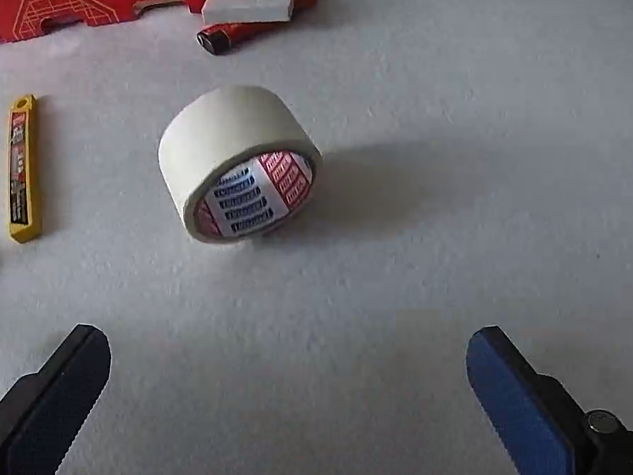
### If a point cloud filter discards everything nearer than a cutoff distance, which of the white tape roll or the white eraser block located at (x=269, y=3) could survive while the other is cut?
Options: the white eraser block | the white tape roll
the white eraser block

### Pulled directly away from the camera, would the white tape roll lead the way ahead of the white eraser block located at (x=269, y=3)?
Options: no | yes
no

### With image rows numbered from the top starting at zero, is the row number of the white tape roll smaller than that of the white eraser block located at (x=269, y=3)?
Options: no | yes
no

